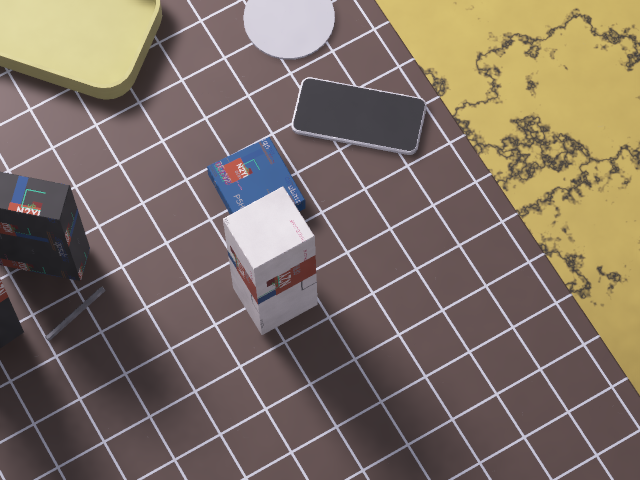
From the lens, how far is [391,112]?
7.664 ft

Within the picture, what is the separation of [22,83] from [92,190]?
158 millimetres

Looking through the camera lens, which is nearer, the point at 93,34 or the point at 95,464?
the point at 95,464

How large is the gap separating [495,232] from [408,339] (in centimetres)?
15.8

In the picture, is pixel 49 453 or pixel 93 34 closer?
pixel 49 453

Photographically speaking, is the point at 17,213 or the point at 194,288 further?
the point at 194,288

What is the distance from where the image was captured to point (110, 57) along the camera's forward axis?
7.782ft

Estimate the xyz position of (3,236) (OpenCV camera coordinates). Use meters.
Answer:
(-0.334, -0.004, 2.193)

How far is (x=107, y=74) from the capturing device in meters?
2.364

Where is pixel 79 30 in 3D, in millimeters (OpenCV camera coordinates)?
(-276, -241, 2385)

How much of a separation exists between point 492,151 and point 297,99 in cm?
98.6

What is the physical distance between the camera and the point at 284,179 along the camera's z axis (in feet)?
7.509

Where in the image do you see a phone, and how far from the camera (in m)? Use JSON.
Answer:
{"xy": [359, 116], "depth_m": 2.335}

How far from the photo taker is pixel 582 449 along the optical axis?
7.209 ft

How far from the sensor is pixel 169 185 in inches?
91.17

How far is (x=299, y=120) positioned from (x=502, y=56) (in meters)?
1.074

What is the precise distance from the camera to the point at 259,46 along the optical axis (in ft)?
7.787

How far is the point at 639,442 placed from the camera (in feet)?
7.215
